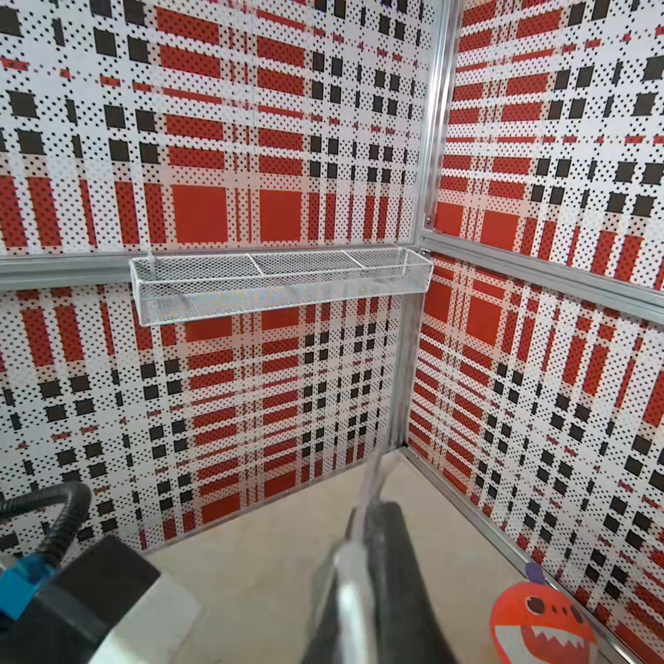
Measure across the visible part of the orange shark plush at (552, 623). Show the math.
Real size ≈ 12.1 cm
Opposite edges: (490, 623), (588, 623)
Apparent size = 588 - 490 = 98 px
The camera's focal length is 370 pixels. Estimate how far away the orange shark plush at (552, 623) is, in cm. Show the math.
Depth = focal length * real size / apparent size = 370 * 12.1 / 98 = 45.7 cm
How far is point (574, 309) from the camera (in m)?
0.537
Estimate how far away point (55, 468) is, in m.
0.518
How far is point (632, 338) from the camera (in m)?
0.483
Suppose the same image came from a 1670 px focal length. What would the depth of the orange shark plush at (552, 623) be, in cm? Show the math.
Depth = focal length * real size / apparent size = 1670 * 12.1 / 98 = 206.2 cm
